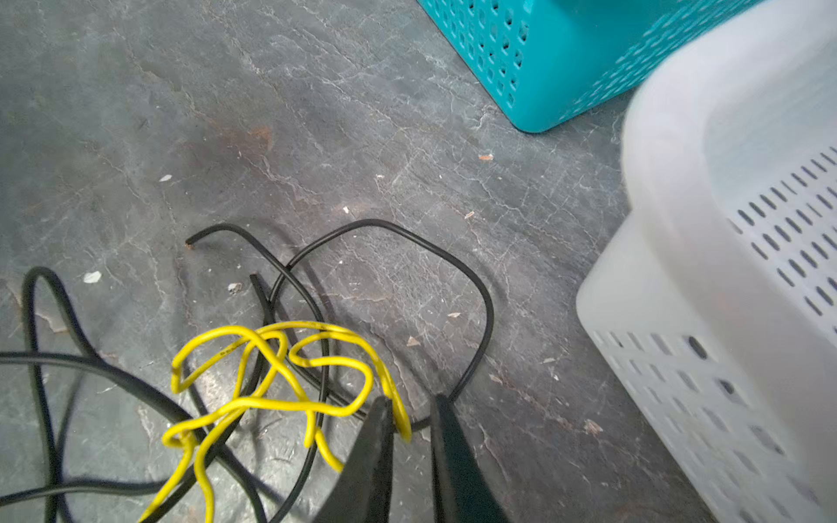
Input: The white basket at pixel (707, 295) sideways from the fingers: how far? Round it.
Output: Right: 2 in
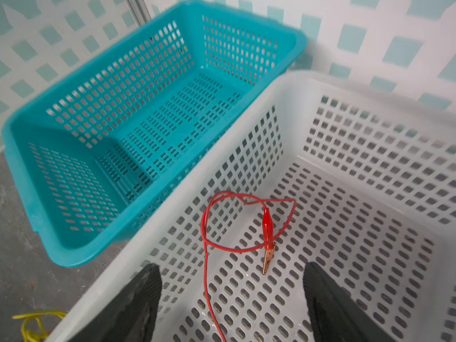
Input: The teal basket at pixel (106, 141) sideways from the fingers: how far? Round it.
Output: Left: 9 in
